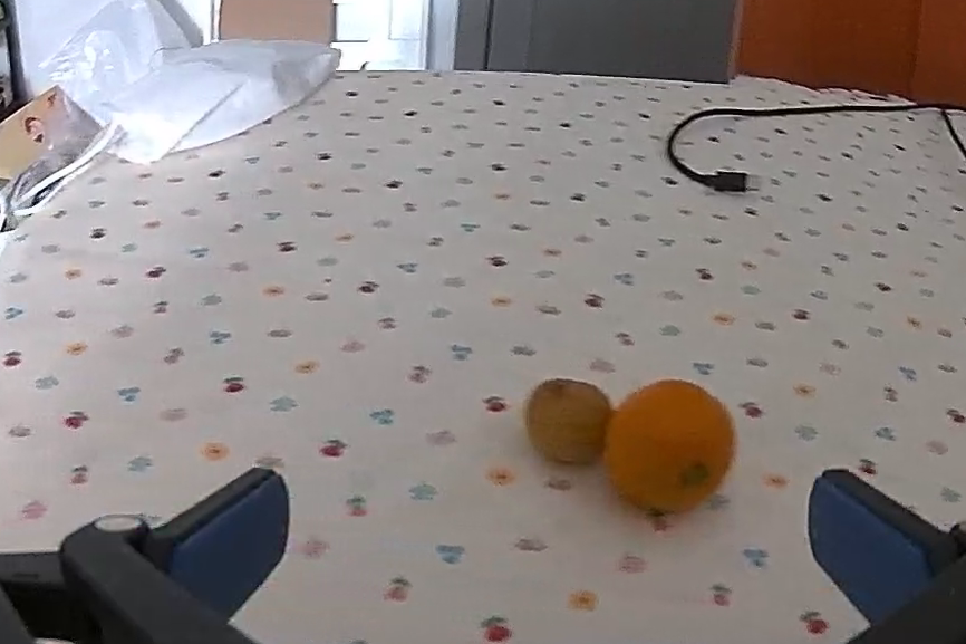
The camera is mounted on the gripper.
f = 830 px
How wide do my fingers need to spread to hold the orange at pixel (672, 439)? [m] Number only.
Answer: 0.038
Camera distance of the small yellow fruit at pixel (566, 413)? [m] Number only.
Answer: 0.251
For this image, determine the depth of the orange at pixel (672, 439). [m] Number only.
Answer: 0.230
